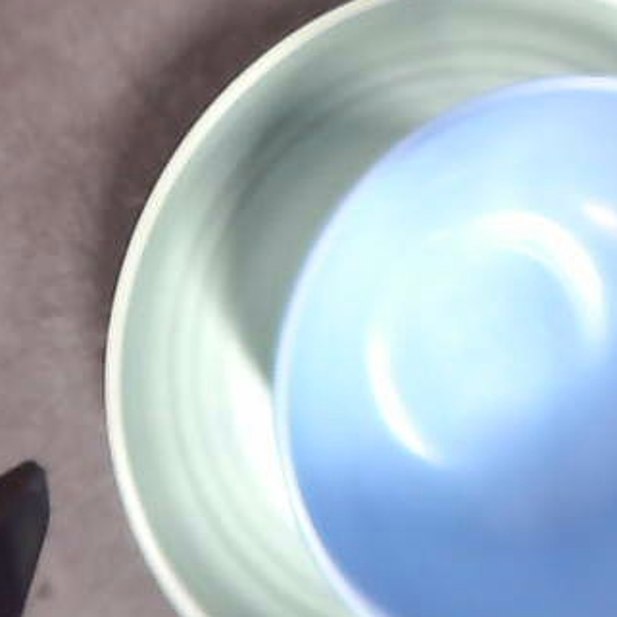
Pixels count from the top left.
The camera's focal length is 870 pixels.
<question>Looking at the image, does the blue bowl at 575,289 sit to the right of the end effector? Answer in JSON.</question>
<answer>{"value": true}</answer>
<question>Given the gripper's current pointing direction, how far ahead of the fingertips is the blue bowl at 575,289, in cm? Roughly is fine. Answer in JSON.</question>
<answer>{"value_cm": 13}</answer>
